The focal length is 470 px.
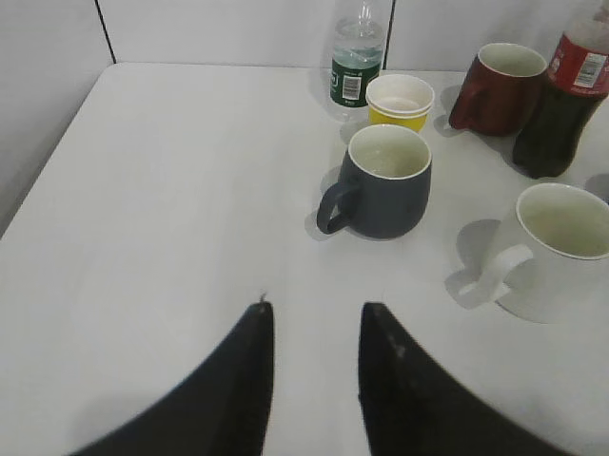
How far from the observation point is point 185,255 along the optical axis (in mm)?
436

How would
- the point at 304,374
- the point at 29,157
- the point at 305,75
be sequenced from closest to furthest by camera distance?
1. the point at 304,374
2. the point at 29,157
3. the point at 305,75

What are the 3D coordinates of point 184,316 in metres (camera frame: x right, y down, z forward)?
(-0.100, 0.087, 0.391)

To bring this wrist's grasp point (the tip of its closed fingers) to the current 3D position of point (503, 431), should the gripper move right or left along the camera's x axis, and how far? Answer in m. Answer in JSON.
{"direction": "right", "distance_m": 0.025}

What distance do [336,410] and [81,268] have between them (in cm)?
25.6

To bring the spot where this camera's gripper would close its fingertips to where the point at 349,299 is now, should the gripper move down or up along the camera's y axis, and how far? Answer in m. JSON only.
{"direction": "down", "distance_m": 0.040}

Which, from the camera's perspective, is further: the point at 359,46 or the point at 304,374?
the point at 359,46

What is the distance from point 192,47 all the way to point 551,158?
483 mm

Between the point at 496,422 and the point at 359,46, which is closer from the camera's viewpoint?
the point at 496,422

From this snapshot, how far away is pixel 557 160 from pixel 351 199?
0.245 m

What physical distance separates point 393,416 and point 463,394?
12 millimetres

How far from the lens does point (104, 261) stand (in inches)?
16.91

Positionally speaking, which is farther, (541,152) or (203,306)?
(541,152)

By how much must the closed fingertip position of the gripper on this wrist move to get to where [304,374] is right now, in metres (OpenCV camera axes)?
(-0.002, 0.089, 0.238)

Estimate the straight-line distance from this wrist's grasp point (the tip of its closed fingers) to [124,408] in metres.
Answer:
0.277

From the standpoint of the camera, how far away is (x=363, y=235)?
1.492 ft

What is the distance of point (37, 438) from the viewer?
324 mm

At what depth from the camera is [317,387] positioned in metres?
0.352

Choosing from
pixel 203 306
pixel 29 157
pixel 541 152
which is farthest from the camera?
pixel 29 157

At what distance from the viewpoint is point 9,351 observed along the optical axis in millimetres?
368

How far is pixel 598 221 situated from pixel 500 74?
212mm

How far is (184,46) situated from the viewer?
66.3cm

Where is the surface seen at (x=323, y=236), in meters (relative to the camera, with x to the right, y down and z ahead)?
(0.018, 0.023, 0.455)

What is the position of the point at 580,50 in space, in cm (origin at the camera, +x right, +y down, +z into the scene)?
(24.7, -14.5, 42.2)

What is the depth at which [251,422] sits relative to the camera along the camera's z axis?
0.287 feet

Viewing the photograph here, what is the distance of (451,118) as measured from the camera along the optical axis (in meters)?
0.552

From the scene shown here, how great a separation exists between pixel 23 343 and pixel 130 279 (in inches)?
3.62
